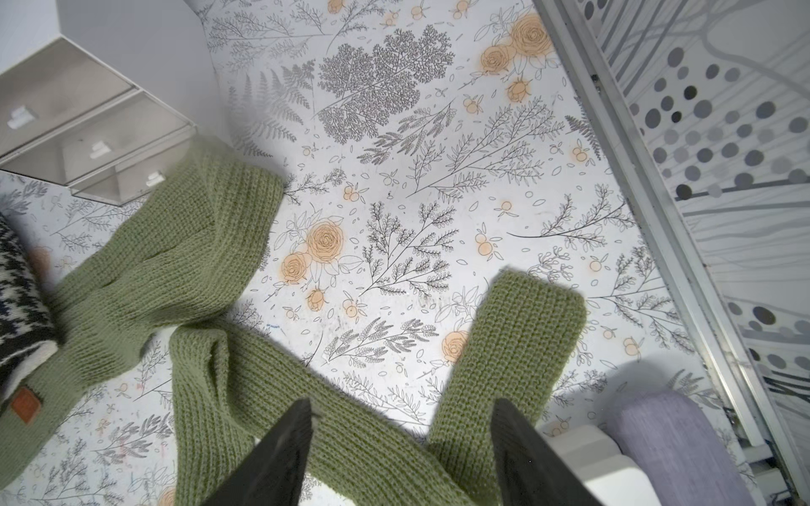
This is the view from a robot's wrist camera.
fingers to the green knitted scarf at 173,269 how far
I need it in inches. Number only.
12.8
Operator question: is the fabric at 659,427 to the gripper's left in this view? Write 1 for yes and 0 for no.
0
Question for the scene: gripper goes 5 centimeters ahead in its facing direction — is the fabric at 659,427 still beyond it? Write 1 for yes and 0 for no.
1
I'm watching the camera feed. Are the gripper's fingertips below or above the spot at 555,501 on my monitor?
above
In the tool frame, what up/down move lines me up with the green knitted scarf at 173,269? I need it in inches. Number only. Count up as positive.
-2.5
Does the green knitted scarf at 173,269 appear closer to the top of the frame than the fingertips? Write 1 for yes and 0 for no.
1
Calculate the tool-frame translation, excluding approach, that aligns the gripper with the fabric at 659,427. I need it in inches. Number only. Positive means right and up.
[7.1, -4.1]
